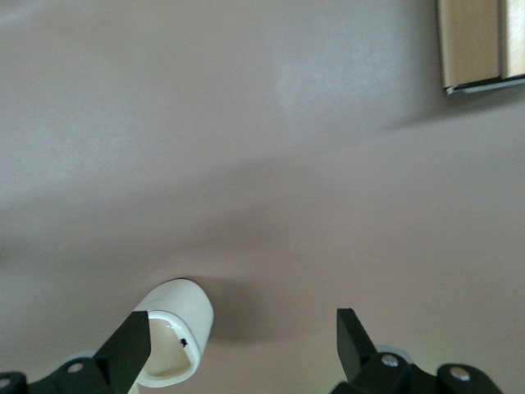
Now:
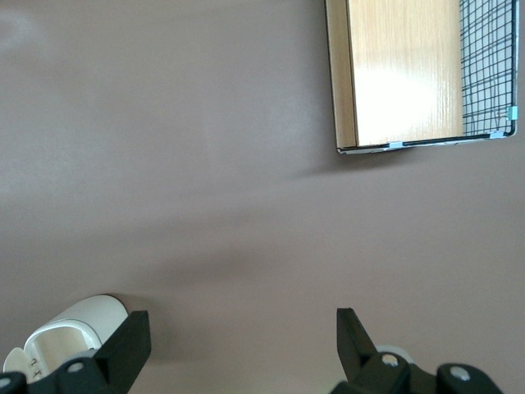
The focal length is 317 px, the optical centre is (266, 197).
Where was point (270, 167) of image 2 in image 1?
[359, 120]
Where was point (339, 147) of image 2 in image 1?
[449, 86]
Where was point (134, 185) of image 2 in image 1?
[201, 157]
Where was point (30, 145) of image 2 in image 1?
[82, 122]
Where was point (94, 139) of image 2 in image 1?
[151, 108]
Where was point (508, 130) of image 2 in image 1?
out of view
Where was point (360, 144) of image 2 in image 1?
[508, 72]
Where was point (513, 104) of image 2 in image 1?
out of view
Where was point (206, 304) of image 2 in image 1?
[291, 282]
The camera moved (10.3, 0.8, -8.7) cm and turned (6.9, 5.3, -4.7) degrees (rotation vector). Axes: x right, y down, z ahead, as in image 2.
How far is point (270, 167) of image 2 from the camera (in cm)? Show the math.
Match in image 1: (359, 120)
Lens distortion: small
Without the rotation = (359, 120) rotated by (-6.9, -5.3, 4.7) degrees = (331, 167)
Disparity in x = 331 - 270 = 61 px
Pixels from centre = 331 - 266 = 65 px
Depth = (focal length * move right - pixels from centre * move ahead) / disparity = (317 * 10.3 - 65 * (-8.7)) / 61 = (3265.1 - (-565.5)) / 61 = 3830.6 / 61 = 62.8 cm
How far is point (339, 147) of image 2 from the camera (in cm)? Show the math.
Match in image 1: (449, 86)
Lens distortion: small
Without the rotation = (449, 86) rotated by (-6.9, -5.3, 4.7) degrees = (413, 144)
Disparity in x = 413 - 339 = 74 px
Pixels from centre = 413 - 266 = 147 px
Depth = (focal length * move right - pixels from centre * move ahead) / disparity = (317 * 10.3 - 147 * (-8.7)) / 74 = (3265.1 - (-1278.9)) / 74 = 4544 / 74 = 61.4 cm
